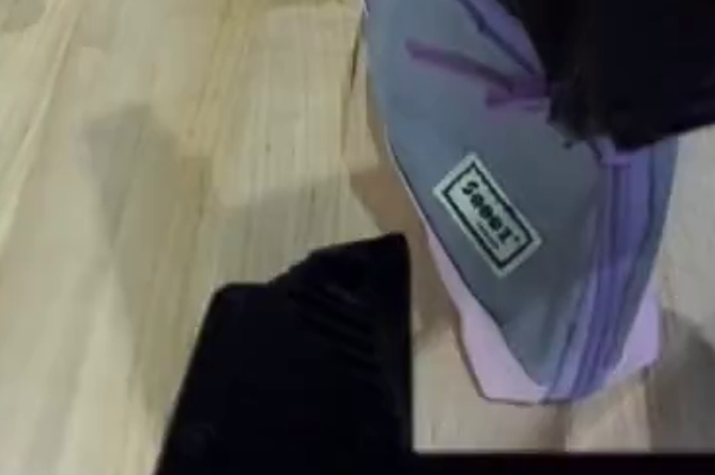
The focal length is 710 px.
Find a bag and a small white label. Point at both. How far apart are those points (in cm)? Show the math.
Bag: at (540, 205), depth: about 22.3 cm
Small white label: at (505, 240), depth: about 23.5 cm
Offset in the image plane: about 1.5 cm
Depth offset = 23.5 - 22.3 = 1.2 cm
Straight-line distance = sqrt(offset in the image plane^2 + depth offset^2) = sqrt(1.5^2 + 1.2^2) = 1.9 cm
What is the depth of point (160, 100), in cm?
32.2
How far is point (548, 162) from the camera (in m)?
0.218
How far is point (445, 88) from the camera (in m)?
0.242
